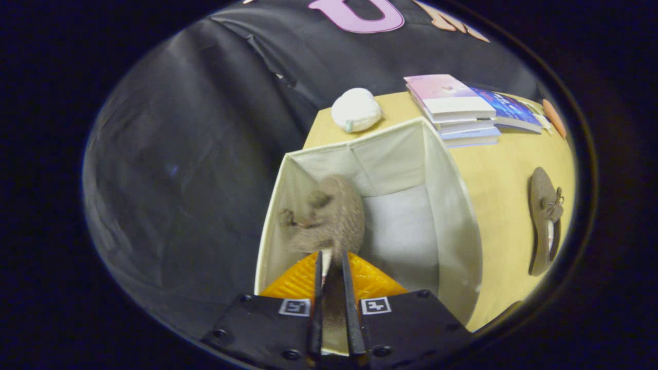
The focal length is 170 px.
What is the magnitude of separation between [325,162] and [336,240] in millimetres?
124

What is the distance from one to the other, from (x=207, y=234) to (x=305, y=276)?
1.436 feet

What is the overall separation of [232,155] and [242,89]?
0.291 metres

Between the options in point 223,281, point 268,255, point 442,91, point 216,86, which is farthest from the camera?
point 223,281

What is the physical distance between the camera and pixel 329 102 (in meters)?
0.699

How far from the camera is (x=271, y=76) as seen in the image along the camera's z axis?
503 mm

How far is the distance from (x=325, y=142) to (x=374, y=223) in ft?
1.054

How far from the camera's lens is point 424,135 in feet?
0.552

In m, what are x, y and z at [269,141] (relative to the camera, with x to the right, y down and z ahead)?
(-0.238, -0.215, 0.565)

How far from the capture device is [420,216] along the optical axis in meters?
0.253

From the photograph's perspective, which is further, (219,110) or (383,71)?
(383,71)

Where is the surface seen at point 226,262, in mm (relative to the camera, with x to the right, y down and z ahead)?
(-336, 255, 406)

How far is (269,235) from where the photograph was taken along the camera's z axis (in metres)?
0.157

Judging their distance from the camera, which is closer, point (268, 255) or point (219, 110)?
point (268, 255)

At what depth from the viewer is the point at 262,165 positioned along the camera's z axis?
1.739 feet

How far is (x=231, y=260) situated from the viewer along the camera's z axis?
0.420 meters

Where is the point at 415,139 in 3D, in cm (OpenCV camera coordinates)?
(9.9, -7.3, 17.9)

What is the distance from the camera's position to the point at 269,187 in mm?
555

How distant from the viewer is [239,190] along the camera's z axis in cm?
45.8

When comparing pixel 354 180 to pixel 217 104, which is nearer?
pixel 354 180

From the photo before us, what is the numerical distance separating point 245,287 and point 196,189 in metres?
0.410

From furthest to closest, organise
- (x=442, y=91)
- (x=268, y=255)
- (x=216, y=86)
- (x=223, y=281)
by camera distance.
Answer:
(x=223, y=281), (x=216, y=86), (x=442, y=91), (x=268, y=255)

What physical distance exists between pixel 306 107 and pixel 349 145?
66.2cm
